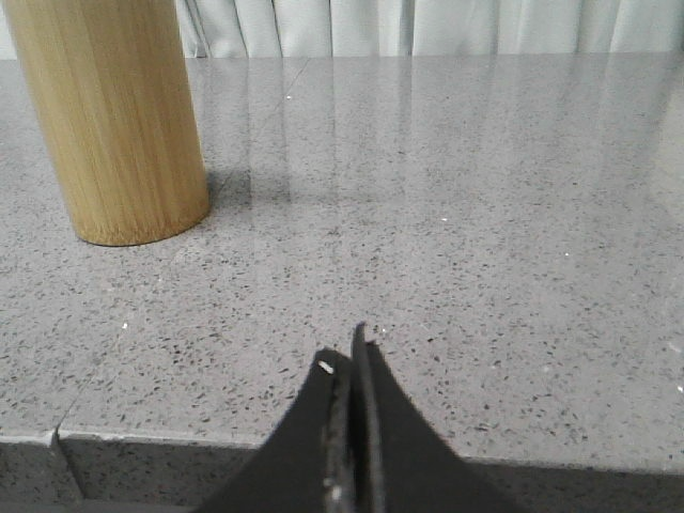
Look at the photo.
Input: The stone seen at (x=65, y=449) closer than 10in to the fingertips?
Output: yes
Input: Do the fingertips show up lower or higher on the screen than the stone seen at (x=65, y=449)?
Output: higher
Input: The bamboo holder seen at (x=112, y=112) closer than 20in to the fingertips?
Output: yes
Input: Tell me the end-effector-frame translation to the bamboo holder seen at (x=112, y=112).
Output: 4.5in to the left, then 1.6in up, then 6.6in forward
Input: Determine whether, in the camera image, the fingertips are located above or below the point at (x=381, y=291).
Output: below
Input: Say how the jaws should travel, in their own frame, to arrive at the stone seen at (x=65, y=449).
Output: 3.9in to the left, then 2.5in down, then 2.0in forward
